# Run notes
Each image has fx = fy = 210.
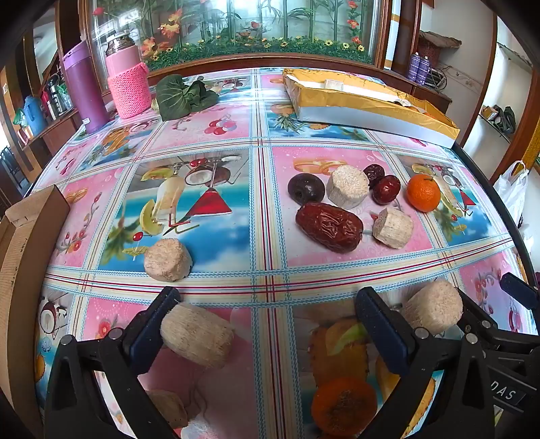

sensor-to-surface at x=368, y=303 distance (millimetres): 93
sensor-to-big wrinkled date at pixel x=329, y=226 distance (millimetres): 119
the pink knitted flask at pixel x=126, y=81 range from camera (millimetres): 238
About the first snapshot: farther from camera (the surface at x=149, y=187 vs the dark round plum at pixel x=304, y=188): surface at x=149, y=187
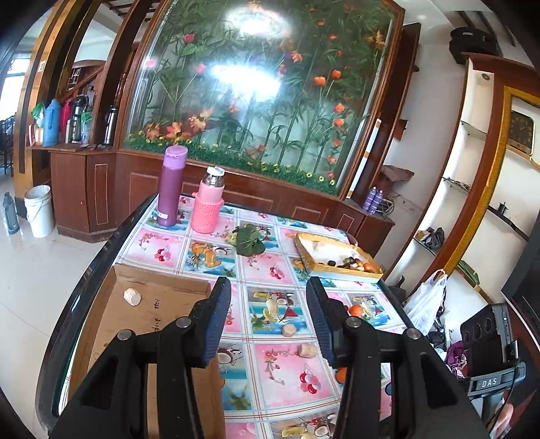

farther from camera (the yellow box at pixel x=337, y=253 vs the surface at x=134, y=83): surface at x=134, y=83
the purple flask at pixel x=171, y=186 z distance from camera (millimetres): 505
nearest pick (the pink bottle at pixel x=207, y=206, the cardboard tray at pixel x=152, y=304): cardboard tray
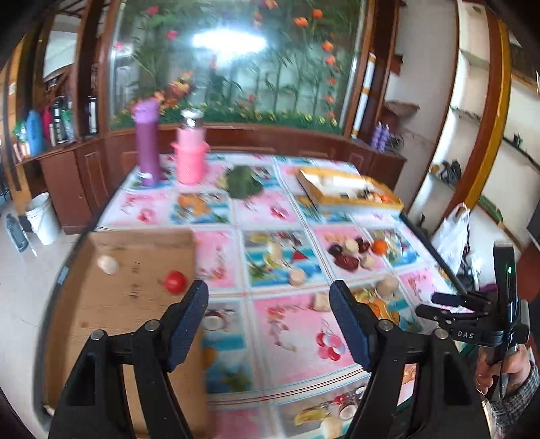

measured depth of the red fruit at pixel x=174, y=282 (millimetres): 252
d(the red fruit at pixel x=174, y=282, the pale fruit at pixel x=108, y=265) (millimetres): 122
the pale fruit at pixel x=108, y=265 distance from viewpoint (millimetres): 244
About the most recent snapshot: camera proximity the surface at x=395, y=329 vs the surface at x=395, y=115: surface at x=395, y=329
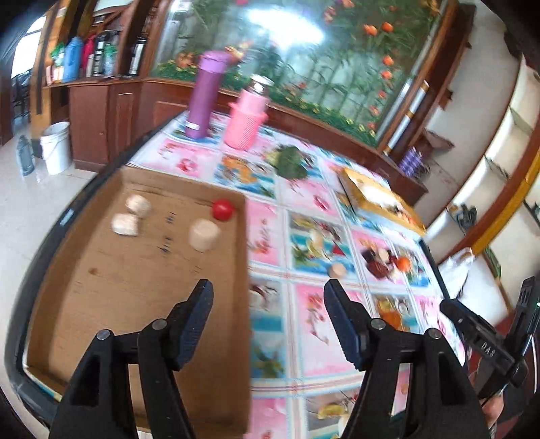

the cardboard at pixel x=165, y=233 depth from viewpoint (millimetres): 246
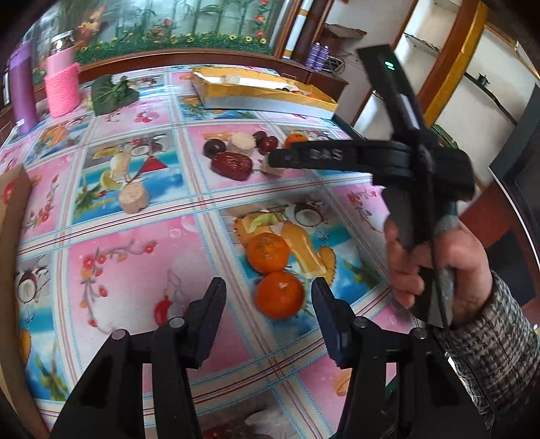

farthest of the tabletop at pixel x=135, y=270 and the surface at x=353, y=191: surface at x=353, y=191
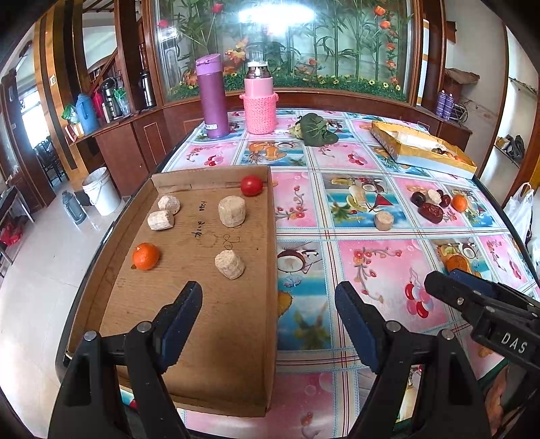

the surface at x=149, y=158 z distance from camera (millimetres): 1316
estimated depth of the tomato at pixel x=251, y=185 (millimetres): 293
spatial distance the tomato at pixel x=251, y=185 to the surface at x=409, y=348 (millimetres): 272
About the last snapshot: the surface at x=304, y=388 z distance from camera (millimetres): 134
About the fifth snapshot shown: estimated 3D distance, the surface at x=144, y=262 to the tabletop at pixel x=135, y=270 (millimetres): 10
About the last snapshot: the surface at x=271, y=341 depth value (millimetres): 137
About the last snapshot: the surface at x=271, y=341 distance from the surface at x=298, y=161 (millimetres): 327
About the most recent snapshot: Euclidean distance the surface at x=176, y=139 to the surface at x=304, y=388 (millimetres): 1601
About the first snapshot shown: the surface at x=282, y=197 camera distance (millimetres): 159
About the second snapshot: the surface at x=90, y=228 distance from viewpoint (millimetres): 1182
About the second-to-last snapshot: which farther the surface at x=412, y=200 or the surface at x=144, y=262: surface at x=144, y=262
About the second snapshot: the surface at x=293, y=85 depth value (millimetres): 1222
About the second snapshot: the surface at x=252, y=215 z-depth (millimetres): 759
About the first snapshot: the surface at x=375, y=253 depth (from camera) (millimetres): 130
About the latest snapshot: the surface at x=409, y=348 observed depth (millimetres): 55
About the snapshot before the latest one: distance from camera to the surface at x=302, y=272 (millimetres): 170
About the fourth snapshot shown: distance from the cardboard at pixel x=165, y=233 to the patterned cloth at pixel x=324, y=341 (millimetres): 244
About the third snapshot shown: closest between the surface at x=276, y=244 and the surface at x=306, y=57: surface at x=276, y=244
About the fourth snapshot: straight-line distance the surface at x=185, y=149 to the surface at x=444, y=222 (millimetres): 1675
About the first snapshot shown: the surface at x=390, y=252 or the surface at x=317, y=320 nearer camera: surface at x=317, y=320
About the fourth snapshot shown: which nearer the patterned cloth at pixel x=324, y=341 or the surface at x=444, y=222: patterned cloth at pixel x=324, y=341
